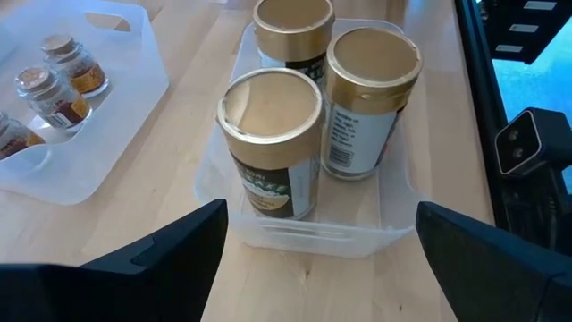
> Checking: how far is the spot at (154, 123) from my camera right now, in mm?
311 mm
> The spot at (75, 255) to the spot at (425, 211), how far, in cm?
26.9 cm
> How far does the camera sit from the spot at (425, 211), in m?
0.100 m
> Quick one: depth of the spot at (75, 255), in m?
0.237 m
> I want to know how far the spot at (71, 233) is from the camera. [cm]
24.7 cm
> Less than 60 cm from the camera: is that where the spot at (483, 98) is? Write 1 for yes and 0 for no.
1
